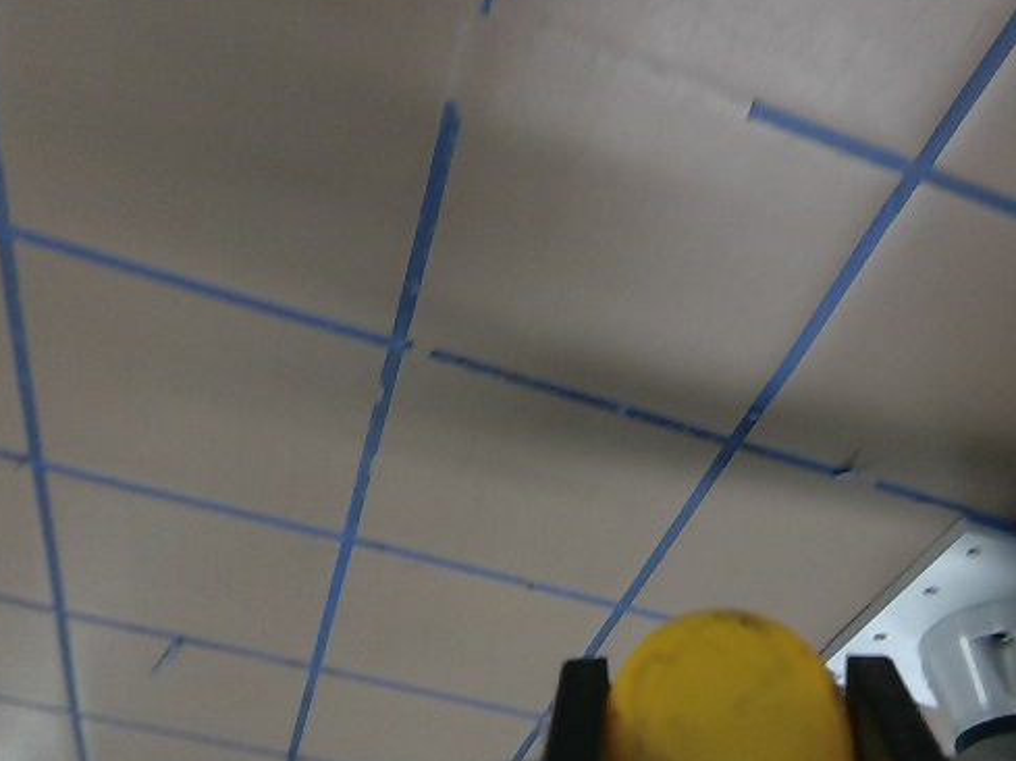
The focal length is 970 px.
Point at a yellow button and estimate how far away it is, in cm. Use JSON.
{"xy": [726, 726], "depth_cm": 13.1}
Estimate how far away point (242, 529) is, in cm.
78.8
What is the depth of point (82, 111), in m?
0.51
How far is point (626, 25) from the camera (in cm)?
46.3
